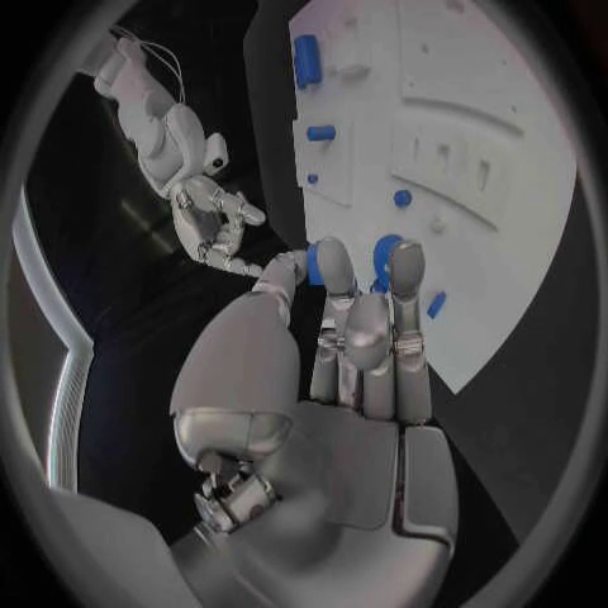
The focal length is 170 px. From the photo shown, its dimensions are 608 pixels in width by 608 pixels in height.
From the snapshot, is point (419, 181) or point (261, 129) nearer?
point (419, 181)

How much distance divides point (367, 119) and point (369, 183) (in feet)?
0.202

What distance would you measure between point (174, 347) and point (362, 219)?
0.948 metres

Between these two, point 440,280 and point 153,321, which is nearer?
point 440,280

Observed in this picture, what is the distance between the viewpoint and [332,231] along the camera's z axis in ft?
0.948

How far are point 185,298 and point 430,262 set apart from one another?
1.164 m

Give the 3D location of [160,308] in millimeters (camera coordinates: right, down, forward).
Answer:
(-955, 19, 888)

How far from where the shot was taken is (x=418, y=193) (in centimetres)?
13.6

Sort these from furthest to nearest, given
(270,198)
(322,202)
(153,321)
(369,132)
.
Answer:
(153,321) > (270,198) > (322,202) > (369,132)

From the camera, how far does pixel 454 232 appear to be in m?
0.119

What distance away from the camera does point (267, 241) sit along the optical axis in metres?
1.136

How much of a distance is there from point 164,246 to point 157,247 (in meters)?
0.046

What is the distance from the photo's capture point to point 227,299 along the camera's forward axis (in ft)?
2.844

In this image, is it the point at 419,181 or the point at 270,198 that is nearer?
the point at 419,181

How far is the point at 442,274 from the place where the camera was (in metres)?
0.145

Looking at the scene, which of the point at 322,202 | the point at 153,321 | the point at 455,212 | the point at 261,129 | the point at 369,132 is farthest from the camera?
the point at 153,321

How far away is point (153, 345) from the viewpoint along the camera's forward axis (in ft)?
2.418

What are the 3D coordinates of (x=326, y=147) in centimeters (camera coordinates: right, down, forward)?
(2.7, -17.8, 20.6)

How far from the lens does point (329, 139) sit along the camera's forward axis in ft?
0.600

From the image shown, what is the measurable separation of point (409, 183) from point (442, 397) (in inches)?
8.81

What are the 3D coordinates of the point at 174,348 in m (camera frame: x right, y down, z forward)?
(-0.676, 0.180, 0.718)

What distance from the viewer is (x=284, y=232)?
0.493 meters

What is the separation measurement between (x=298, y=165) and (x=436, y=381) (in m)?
0.358
